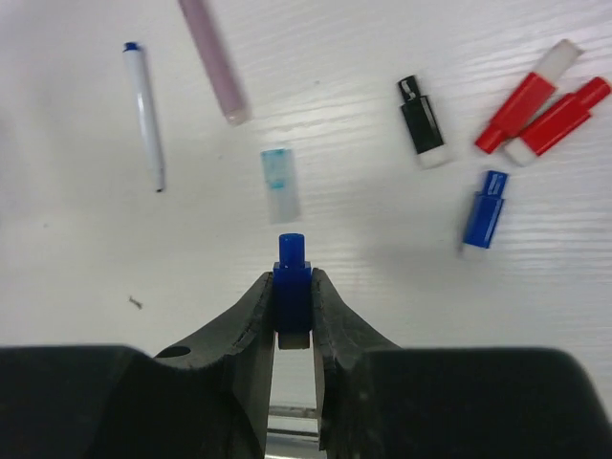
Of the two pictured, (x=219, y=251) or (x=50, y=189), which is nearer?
(x=219, y=251)

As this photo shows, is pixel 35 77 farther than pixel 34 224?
No

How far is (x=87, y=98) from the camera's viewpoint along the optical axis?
235 mm

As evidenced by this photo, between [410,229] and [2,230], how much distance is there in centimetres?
30.9

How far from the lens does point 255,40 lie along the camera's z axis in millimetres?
191

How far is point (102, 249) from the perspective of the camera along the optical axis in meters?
0.261

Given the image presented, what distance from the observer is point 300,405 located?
23.4cm

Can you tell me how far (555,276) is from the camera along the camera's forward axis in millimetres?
169

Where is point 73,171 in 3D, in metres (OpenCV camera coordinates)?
(-0.159, -0.041, 0.254)

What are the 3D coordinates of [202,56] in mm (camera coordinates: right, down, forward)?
(-57, -94, 202)

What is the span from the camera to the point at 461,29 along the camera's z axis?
16.0 centimetres

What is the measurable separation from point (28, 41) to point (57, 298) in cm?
18.1

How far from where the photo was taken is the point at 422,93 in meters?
0.170

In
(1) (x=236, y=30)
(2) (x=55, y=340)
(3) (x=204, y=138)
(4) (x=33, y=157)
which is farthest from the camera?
(2) (x=55, y=340)

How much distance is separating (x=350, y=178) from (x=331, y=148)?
0.058ft

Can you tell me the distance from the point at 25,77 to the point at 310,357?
0.856ft

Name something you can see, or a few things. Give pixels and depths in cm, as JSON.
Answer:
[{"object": "blue cap", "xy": [290, 251], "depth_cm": 13.6}, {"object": "loose caps", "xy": [521, 100], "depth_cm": 14.8}]

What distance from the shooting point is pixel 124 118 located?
0.753 feet
